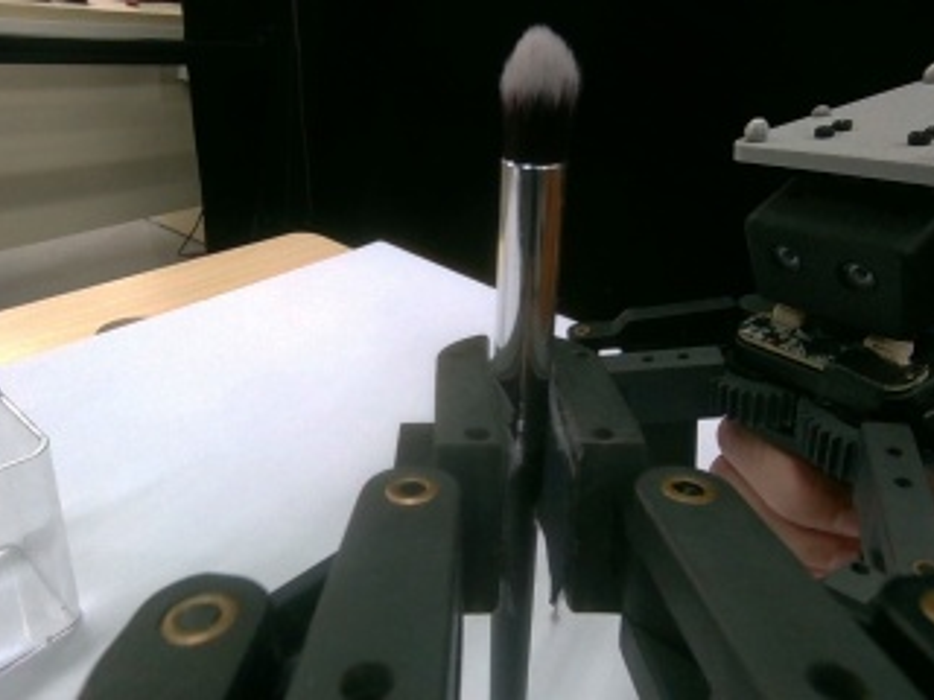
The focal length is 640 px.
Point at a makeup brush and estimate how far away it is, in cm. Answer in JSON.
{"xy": [541, 80], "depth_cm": 7.4}
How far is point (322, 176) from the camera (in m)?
1.419
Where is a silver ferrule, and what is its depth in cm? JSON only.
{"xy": [532, 182], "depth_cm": 7.8}
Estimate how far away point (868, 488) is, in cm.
13.7
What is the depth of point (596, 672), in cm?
25.3
